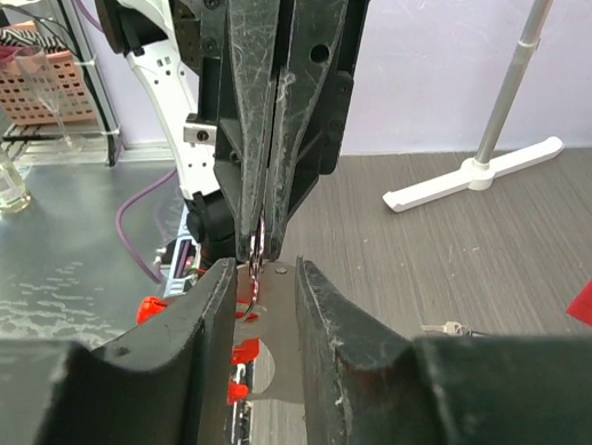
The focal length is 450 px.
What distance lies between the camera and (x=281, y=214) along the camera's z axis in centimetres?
15.9

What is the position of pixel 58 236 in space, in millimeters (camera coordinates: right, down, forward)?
(-404, 24, 741)

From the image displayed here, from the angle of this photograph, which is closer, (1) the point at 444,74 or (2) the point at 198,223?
(2) the point at 198,223

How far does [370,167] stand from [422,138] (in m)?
0.15

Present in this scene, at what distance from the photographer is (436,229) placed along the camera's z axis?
2.408ft

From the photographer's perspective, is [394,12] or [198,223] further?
[394,12]

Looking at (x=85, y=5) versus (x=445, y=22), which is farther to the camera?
(x=445, y=22)

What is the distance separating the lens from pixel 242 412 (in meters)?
0.54

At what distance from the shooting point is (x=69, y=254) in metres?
0.71

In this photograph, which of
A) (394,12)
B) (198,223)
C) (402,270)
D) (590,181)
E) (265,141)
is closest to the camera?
(265,141)

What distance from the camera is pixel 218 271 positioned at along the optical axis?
0.13 m

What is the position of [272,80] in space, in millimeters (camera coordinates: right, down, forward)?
(-9, -54, 169)

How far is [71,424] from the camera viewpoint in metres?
0.04

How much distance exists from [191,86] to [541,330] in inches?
21.90

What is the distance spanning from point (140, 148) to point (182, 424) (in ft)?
2.98

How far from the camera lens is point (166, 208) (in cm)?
78.2

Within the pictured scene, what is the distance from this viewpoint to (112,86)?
81.5 centimetres

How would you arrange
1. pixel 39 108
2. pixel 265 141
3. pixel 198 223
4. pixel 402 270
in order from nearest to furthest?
pixel 265 141, pixel 198 223, pixel 402 270, pixel 39 108

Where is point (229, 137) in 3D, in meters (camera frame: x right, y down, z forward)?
(-0.029, -0.037, 0.193)

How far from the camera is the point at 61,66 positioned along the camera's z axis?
86.0 centimetres

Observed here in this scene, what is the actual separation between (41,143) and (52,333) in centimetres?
50.8

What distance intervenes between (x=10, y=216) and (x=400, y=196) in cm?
68.9

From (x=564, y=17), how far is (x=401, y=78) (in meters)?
0.27
